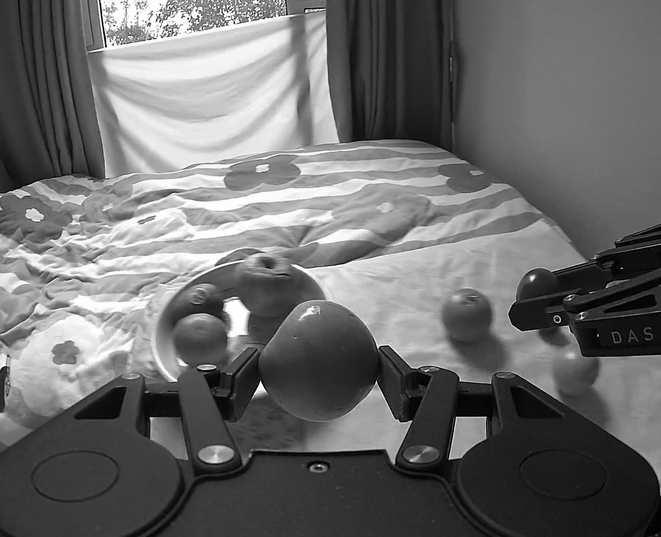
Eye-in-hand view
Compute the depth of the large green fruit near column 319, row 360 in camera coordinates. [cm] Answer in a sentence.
The depth is 11.9 cm.

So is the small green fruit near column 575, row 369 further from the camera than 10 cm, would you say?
yep

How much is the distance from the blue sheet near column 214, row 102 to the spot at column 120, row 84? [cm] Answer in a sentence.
My estimate is 47.4 cm.

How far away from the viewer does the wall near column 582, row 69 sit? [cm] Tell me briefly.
68.9 cm.

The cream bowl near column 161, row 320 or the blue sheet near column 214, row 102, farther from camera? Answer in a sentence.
The more distant is the blue sheet.

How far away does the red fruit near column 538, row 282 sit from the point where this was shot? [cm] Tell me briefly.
Maybe 18.4 cm.

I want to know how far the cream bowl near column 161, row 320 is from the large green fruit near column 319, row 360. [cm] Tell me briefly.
29.6 cm or so.

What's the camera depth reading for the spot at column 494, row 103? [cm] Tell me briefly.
Somewhere near 114.6 cm.

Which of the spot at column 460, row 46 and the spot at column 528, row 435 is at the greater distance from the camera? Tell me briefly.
The spot at column 460, row 46, I'd say.

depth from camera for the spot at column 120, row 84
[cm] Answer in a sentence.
Its depth is about 120.3 cm.

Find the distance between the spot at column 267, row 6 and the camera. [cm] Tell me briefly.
121.7 cm.

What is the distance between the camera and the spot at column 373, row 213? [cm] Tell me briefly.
Around 92.8 cm.

